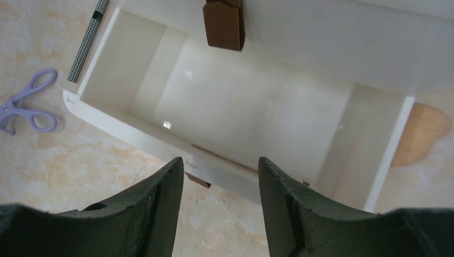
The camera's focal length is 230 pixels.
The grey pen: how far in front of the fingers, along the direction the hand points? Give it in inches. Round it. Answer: 8 inches
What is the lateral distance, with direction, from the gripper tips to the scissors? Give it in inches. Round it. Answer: Left: 10 inches
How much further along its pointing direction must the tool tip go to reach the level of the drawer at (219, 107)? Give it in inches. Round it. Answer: 4 inches
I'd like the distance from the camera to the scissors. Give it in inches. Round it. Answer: 11 inches
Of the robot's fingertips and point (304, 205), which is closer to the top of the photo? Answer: The robot's fingertips
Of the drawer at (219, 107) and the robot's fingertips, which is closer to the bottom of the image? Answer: The robot's fingertips
